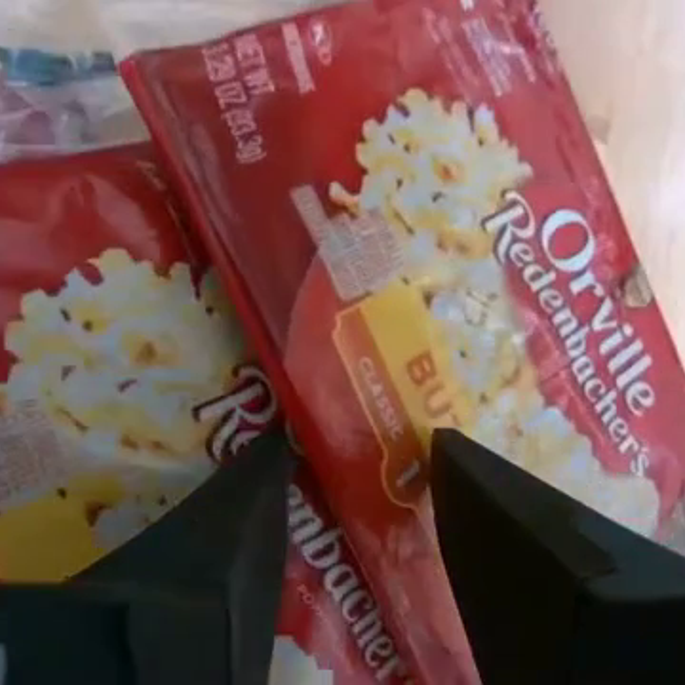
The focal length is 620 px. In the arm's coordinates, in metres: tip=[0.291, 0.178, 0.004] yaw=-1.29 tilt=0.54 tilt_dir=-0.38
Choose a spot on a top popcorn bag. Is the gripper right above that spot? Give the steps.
Top popcorn bag: at (351, 381)
Going straight down, the gripper lands at: (369, 451)
Error right in the picture ~ -0.004 m
Error up in the picture ~ 0.013 m
Picture right, in the arm's axes = (cos(yaw), sin(yaw)) = (cos(-1.29), sin(-1.29)) = (0.277, -0.961)
Picture up, in the arm's axes = (-sin(yaw), cos(yaw)) = (0.961, 0.277)
Move = error right * picture right + error up * picture up = -0.004 * (0.277, -0.961) + 0.013 * (0.961, 0.277) = (0.011, 0.007) m
Target = tip + move = (0.291, 0.178) + (0.011, 0.007) = (0.302, 0.185) m
Length of the move = sqrt(0.011**2 + 0.007**2) = 0.013 m
Lined up (within 0.02 m)? 0.013 < 0.02, so yes
